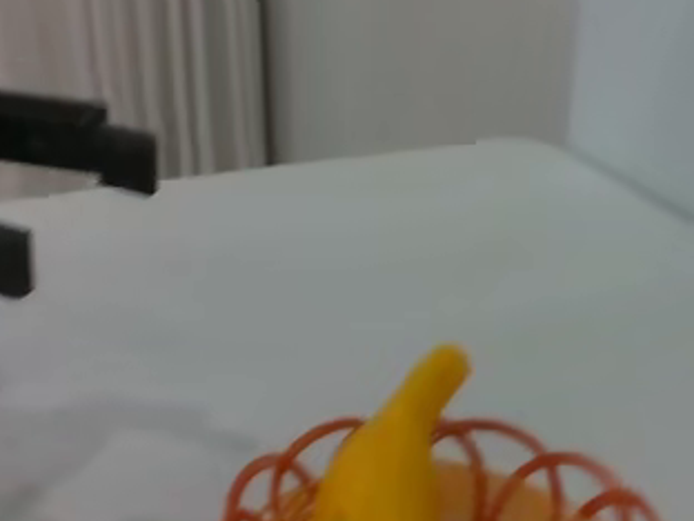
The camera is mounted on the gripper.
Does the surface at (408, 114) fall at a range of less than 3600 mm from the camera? yes
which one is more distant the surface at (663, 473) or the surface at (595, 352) surface at (595, 352)
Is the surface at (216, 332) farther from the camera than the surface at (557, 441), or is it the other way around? surface at (216, 332)
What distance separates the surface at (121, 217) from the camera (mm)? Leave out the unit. 721
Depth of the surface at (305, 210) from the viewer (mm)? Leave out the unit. 728
